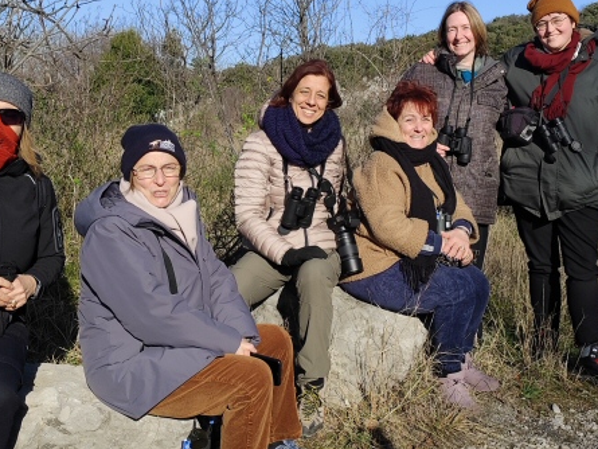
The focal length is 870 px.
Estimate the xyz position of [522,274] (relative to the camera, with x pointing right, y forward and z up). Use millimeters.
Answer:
(1540, 5996, -349)

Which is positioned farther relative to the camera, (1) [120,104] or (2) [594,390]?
(1) [120,104]

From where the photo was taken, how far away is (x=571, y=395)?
15.2 feet

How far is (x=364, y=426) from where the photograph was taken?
399 cm

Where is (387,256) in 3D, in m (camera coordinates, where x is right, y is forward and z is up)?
(0.44, 4.26, -0.16)

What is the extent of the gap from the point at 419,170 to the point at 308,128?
625mm

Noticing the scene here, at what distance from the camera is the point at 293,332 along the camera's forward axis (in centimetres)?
427

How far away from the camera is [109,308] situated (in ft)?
10.4

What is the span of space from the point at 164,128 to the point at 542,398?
252 cm

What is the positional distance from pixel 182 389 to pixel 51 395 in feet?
1.98

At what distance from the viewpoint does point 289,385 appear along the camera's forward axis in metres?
3.49

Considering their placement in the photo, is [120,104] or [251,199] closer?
[251,199]

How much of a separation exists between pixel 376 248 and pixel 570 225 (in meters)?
1.18

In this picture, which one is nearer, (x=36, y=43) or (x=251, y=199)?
(x=251, y=199)

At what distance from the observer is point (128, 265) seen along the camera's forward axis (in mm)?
3093

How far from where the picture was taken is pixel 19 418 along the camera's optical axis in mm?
3249

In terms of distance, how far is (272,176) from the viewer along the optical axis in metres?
4.23

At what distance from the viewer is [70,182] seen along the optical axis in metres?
5.32

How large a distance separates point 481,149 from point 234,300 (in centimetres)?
196

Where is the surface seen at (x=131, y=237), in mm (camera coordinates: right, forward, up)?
(-611, 3137, -47)

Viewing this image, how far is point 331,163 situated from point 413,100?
51 cm
